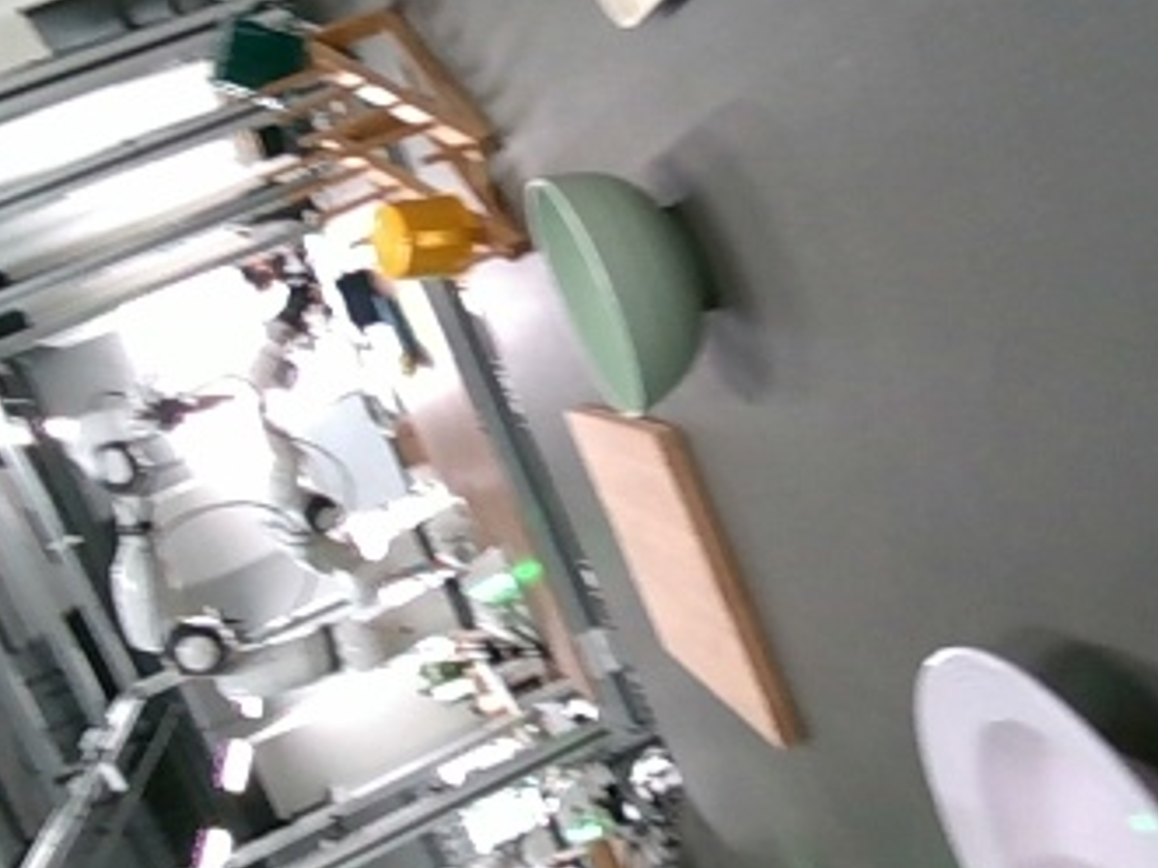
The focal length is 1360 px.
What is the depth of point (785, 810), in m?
1.069
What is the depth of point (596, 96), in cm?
72.6
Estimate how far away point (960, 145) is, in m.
0.393
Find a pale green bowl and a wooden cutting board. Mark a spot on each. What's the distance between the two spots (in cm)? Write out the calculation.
Pale green bowl: at (624, 260), depth ≈ 65.3 cm
Wooden cutting board: at (638, 463), depth ≈ 96.9 cm
Gap in the image plane ≈ 10.3 cm
Depth gap = 96.9 - 65.3 = 31.6 cm
Distance = √(gap in the image plane² + depth gap²) = √(10.3² + 31.6²) = 33.2 cm
